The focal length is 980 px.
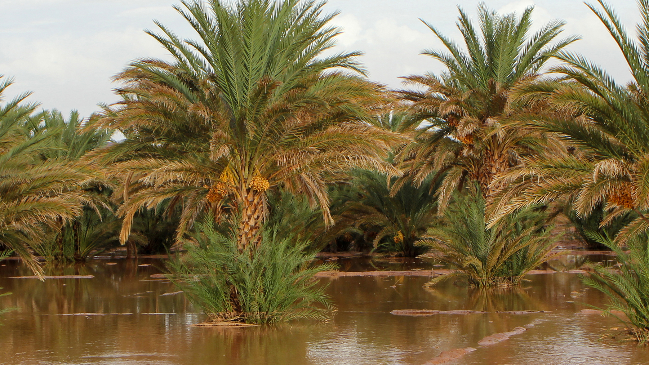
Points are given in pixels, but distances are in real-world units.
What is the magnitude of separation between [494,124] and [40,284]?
1207 centimetres

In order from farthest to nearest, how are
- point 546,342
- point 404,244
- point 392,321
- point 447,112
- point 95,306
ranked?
1. point 404,244
2. point 447,112
3. point 95,306
4. point 392,321
5. point 546,342

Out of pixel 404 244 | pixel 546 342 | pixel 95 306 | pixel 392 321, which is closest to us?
pixel 546 342

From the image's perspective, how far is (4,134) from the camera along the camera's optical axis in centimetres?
1476

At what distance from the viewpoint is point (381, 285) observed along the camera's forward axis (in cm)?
2257

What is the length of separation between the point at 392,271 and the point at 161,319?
10622mm

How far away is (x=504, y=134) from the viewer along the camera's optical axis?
74.0 ft

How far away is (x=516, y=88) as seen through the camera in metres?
14.7

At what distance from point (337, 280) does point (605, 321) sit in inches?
392

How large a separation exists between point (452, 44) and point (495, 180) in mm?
10067

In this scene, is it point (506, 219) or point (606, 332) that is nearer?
point (606, 332)

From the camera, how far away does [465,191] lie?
26.3 m

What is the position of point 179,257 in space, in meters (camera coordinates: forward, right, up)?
(17.97, -2.67, -1.39)

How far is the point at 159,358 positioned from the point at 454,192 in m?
12.9

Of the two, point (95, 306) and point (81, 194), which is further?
point (95, 306)

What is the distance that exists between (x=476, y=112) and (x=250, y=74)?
27.5ft

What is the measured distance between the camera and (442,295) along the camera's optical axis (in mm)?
20228

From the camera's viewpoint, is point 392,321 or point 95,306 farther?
point 95,306

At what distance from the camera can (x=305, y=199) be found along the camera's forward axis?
2364 centimetres

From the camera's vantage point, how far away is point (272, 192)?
23232 mm

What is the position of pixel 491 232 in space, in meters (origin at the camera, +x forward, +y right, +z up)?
(20.40, 3.50, -1.06)

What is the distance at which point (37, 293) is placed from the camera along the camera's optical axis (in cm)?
2219

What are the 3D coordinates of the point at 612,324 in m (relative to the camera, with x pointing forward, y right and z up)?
(14.85, 4.39, -2.16)
